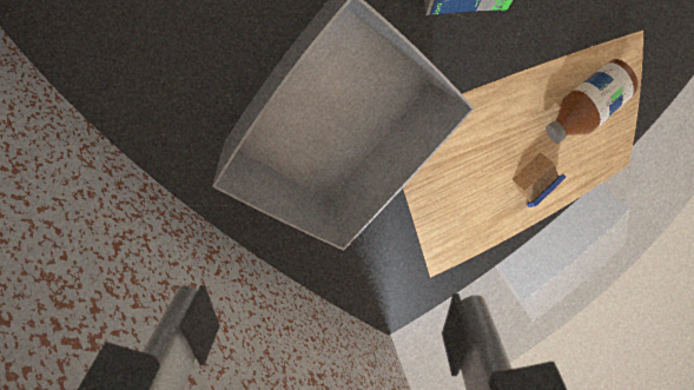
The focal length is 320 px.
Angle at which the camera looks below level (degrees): 54°
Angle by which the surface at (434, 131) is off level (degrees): 90°
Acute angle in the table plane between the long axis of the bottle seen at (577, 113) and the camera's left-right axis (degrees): 34°
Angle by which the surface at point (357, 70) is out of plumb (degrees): 90°
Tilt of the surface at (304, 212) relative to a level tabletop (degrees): 90°
